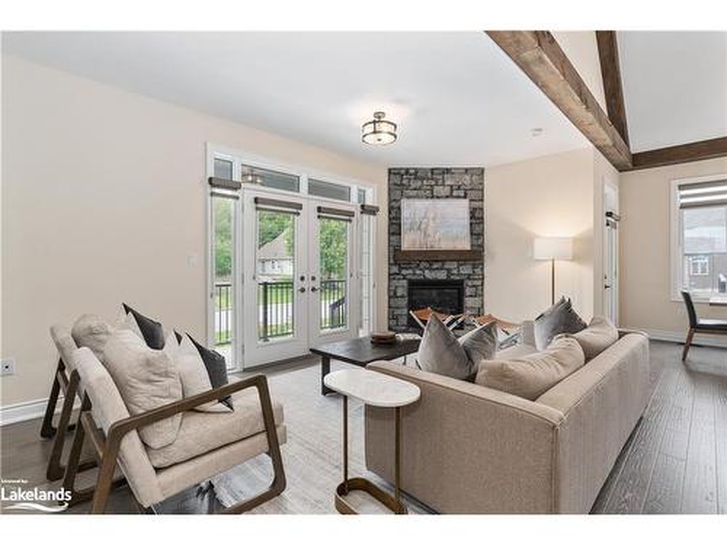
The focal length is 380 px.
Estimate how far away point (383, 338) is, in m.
3.412
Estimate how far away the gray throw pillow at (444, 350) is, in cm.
185.3
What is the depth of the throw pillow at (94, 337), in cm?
217.0
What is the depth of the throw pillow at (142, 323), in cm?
236.9
